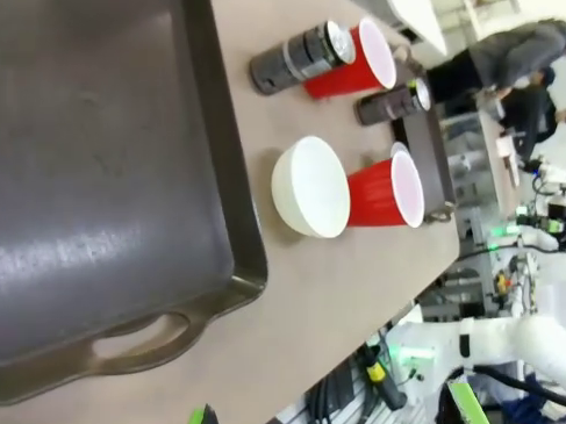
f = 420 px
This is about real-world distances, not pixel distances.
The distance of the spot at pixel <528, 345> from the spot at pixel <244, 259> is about 0.768 m.
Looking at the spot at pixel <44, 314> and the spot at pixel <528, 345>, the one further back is the spot at pixel <528, 345>.
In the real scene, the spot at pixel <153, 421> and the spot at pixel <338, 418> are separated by 0.540 m, point to point.
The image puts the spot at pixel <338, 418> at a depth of 0.742 m.
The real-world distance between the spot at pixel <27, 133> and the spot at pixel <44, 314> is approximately 0.129 m.
